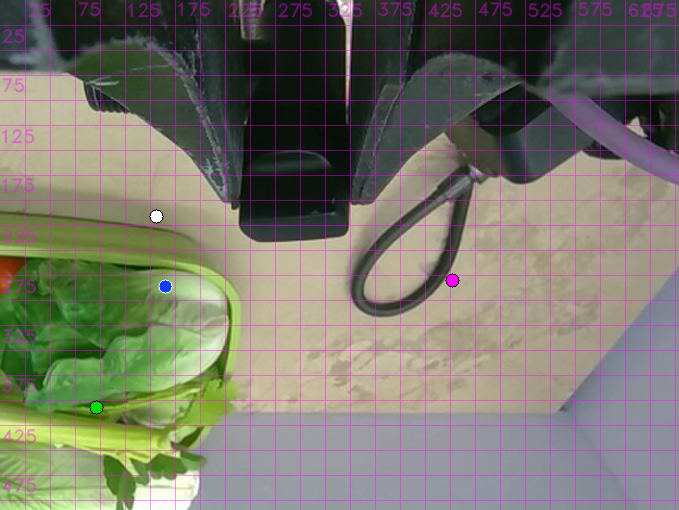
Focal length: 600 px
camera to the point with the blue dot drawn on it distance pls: 17.5 inches.
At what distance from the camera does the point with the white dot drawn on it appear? 20.6 inches.
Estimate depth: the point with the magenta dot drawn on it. 27.1 inches.
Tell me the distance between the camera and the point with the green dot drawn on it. 18.1 inches.
